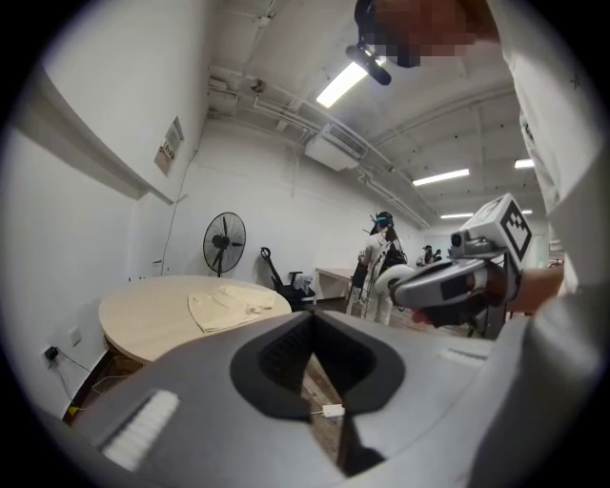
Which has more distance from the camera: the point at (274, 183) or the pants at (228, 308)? point at (274, 183)
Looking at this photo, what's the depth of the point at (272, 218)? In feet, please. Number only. 7.7
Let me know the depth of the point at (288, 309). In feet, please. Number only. 2.4
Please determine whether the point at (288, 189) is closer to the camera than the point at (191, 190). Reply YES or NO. NO
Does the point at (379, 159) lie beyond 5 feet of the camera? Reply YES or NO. YES
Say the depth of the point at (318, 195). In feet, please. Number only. 9.4
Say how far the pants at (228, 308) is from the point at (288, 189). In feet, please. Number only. 7.5
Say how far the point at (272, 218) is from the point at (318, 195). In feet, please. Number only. 3.6
